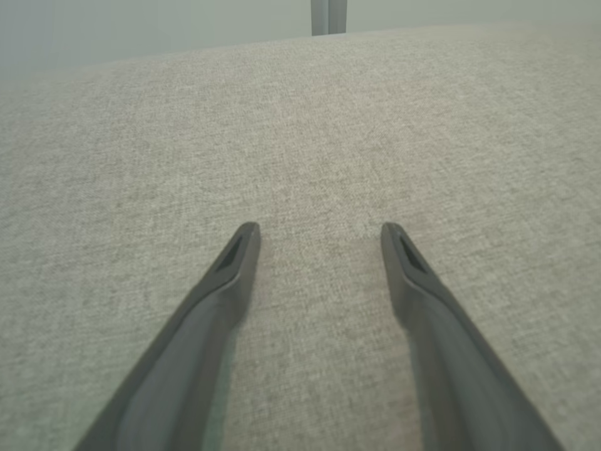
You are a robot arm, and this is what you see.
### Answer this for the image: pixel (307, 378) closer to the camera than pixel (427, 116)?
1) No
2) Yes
2) Yes

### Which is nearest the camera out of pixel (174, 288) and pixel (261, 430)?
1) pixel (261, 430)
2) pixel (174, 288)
1) pixel (261, 430)

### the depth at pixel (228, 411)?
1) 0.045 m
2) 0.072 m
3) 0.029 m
2) 0.072 m

